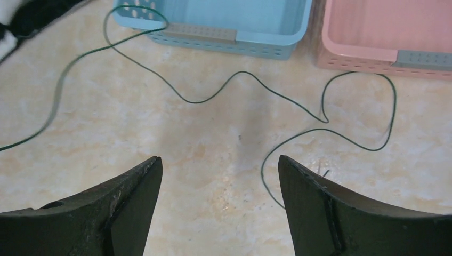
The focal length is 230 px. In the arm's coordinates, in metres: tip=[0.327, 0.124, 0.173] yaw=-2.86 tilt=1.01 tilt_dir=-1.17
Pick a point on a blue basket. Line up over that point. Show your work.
Blue basket: at (261, 37)
Spot straight below the gripper: (244, 160)
Gap right in the picture ≈ 0.027 m
Gap up in the picture ≈ 0.118 m
Picture right, in the arm's axes = (cos(yaw), sin(yaw)) = (cos(-2.86), sin(-2.86)) = (-0.961, -0.278)
Picture up, in the arm's axes = (-sin(yaw), cos(yaw)) = (0.278, -0.961)
Move = gap right * picture right + gap up * picture up = 0.027 * (-0.961, -0.278) + 0.118 * (0.278, -0.961) = (0.007, -0.121) m
Goal = tip + move = (0.327, 0.124) + (0.007, -0.121) = (0.334, 0.003) m
Length of the move = sqrt(0.007^2 + (-0.121)^2) = 0.121 m
Lined up already (within 0.02 m)? 0.121 >= 0.02, so no
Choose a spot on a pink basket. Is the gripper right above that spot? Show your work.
Pink basket: at (386, 37)
Spot straight below the gripper: (244, 160)
Gap right in the picture ≈ 0.177 m
Gap up in the picture ≈ 0.148 m
Picture right, in the arm's axes = (cos(yaw), sin(yaw)) = (cos(-2.86), sin(-2.86)) = (-0.961, -0.278)
Picture up, in the arm's axes = (-sin(yaw), cos(yaw)) = (0.278, -0.961)
Move = gap right * picture right + gap up * picture up = 0.177 * (-0.961, -0.278) + 0.148 * (0.278, -0.961) = (-0.129, -0.191) m
Goal = tip + move = (0.327, 0.124) + (-0.129, -0.191) = (0.198, -0.067) m
Length of the move = sqrt((-0.129)^2 + (-0.191)^2) = 0.230 m
Lined up (within 0.02 m)? 0.230 >= 0.02, so no
